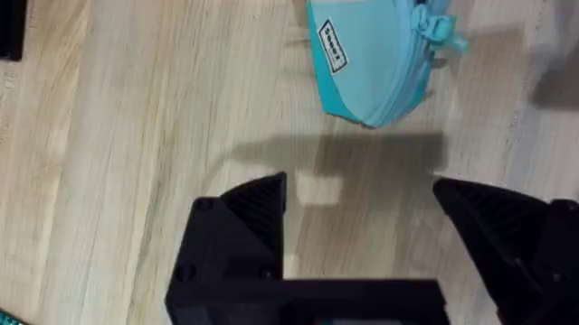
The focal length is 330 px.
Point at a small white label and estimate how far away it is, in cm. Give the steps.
Pixel: (332, 43)
Edge pixels: (324, 23), (340, 69)
Apparent size = sqrt((340 - 324)^2 + (69 - 23)^2) = 49 px
Actual size ≈ 3.4 cm
Depth = focal length * actual size / apparent size = 330 * 3.4 / 49 = 22.9 cm
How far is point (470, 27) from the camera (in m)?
0.250
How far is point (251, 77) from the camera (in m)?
0.277
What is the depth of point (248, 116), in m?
0.278
